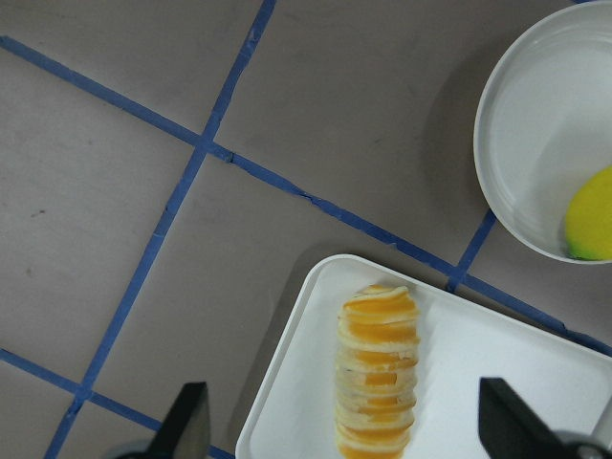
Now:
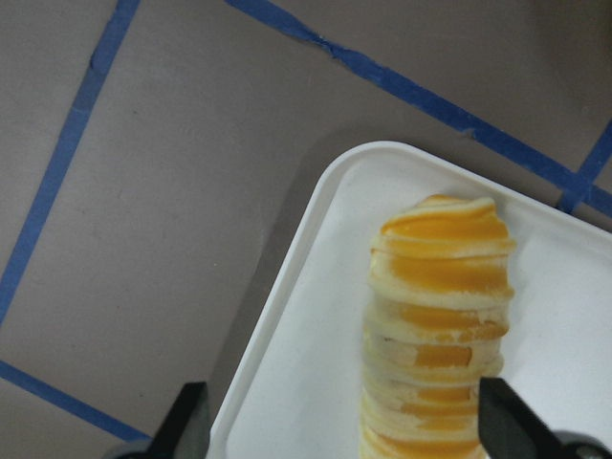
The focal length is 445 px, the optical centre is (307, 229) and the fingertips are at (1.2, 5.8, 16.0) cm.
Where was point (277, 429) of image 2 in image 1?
[283, 430]
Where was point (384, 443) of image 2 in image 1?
[349, 432]
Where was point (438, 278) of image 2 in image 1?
[375, 335]
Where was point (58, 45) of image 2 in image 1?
[145, 198]
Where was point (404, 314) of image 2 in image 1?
[357, 355]
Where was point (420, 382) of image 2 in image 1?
[368, 394]
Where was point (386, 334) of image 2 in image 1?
[347, 367]
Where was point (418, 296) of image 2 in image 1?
[365, 346]
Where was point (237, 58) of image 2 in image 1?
[255, 205]
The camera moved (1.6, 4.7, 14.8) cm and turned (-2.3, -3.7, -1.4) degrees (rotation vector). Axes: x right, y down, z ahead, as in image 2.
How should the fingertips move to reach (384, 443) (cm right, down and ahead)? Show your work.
Same point in image 1: (349, 432)
Lens distortion: small, but the parallax is too slight for a reliable depth
Estimated depth ≈ 20.5 cm
Right of the camera = (x − centre x) × depth / focal length = (384 − 307) × 20.5 / 445 = 3.5 cm
Down from the camera = (y − centre y) × depth / focal length = (443 − 229) × 20.5 / 445 = 9.9 cm
From the fingertips = (right, down, depth) − fingertips = (3.5, 9.9, 20.5) − (1.2, 5.8, 16.0) = (2.3, 4.1, 4.5) cm
Would closing now pinch that exact spot? no
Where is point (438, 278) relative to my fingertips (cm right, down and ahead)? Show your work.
Same point in image 1: (375, 335)
Lens distortion: small
With the camera's turn undone = (375, 335) rotated by (2.3, 3.7, 1.4) degrees = (402, 319)
Parallax in y = 319 − 278 = 41 px
Pixels from centre = 319 − 229 = 90 px
Depth = (focal length × move down − pixels from centre × move ahead) / parallax = (445 × 4.7 − 90 × 14.8) / 41 = (2091.5 − 1332) / 41 = 759.5 / 41 = 18.5 cm
Right of the camera = (x − centre x) × depth / focal length = (438 − 307) × 18.5 / 445 = 5.4 cm
Down from the camera = (y − centre y) × depth / focal length = (278 − 229) × 18.5 / 445 = 2.0 cm
From the fingertips = (right, down, depth) − fingertips = (5.4, 2.0, 18.5) − (1.2, 5.8, 16.0) = (4.2, -3.8, 2.5) cm
Would closing now pinch that exact spot? no
